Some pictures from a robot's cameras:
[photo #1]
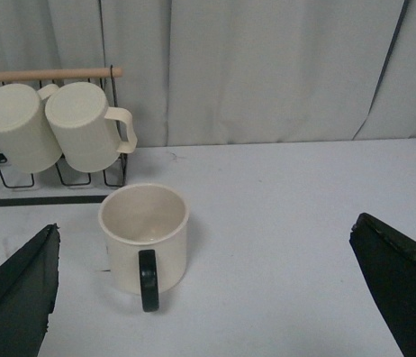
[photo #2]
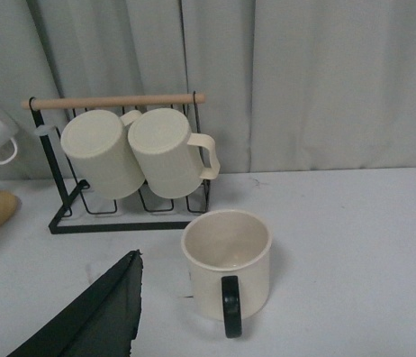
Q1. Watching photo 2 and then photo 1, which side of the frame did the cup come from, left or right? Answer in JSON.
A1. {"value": "right"}

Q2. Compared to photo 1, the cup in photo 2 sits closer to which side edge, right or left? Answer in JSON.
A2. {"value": "right"}

